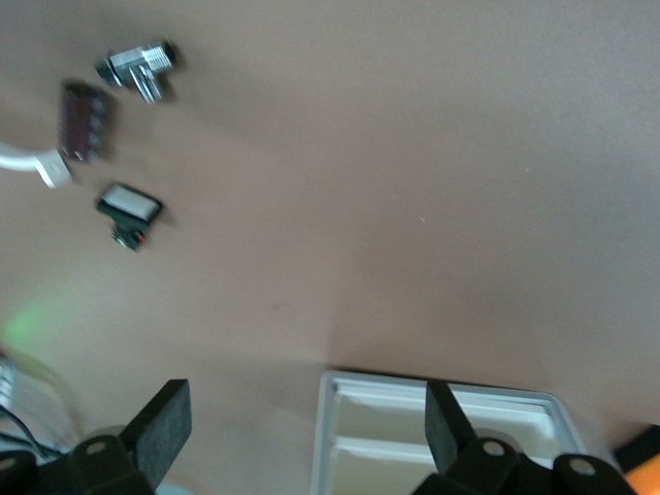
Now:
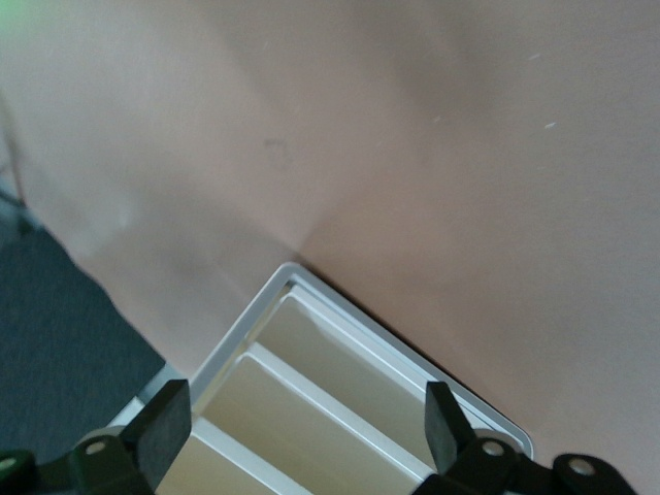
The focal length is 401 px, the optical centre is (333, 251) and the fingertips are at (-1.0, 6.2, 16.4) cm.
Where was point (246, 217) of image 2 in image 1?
[281, 359]
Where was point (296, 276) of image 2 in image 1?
[336, 379]
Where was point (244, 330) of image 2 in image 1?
[326, 432]
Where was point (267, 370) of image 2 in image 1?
[362, 452]
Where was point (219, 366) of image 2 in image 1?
[326, 468]
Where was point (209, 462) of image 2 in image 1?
out of view
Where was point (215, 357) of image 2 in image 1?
[320, 461]
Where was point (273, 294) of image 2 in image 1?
[330, 399]
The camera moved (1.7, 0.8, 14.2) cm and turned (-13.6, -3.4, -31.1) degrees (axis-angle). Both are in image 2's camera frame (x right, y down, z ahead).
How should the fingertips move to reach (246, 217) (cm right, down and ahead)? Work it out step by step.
In image 1: (281, 359)
Lens distortion: small
Corrected for the turn = (281, 359) rotated by (13.6, 3.4, 31.1) degrees = (283, 231)
Disparity in x = 283 - 246 = 37 px
Pixels from centre = 283 - 333 = -50 px
Depth = (focal length * move right - pixels from centre * move ahead) / disparity = (401 * 1.7 - (-50) * 14.2) / 37 = (681.7 - (-710)) / 37 = 1391.7 / 37 = 37.6 cm
Right of the camera = (x - centre x) * depth / focal length = (246 - 333) * 37.6 / 401 = -8.2 cm
Down from the camera = (y - centre y) * depth / focal length = (217 - 251) * 37.6 / 401 = -3.2 cm
From the fingertips = (right, down, depth) - fingertips = (-8.2, -3.2, 37.6) - (-1.0, 6.2, 16.4) = (-7.2, -9.4, 21.2) cm
Between the fingers? no
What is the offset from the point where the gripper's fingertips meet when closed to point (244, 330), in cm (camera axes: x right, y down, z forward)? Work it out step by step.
In image 1: (326, 432)
Lens distortion: small
Corrected for the turn = (326, 432) rotated by (13.6, 3.4, 31.1) degrees = (287, 310)
Disparity in x = 287 - 244 = 43 px
Pixels from centre = 287 - 333 = -46 px
Depth = (focal length * move right - pixels from centre * move ahead) / disparity = (401 * 1.7 - (-46) * 14.2) / 43 = (681.7 - (-653.2)) / 43 = 1334.9 / 43 = 31.0 cm
Right of the camera = (x - centre x) * depth / focal length = (244 - 333) * 31.0 / 401 = -6.9 cm
Down from the camera = (y - centre y) * depth / focal length = (330 - 251) * 31.0 / 401 = 6.1 cm
From the fingertips = (right, down, depth) - fingertips = (-6.9, 6.1, 31.0) - (-1.0, 6.2, 16.4) = (-5.9, -0.1, 14.6) cm
Between the fingers? no
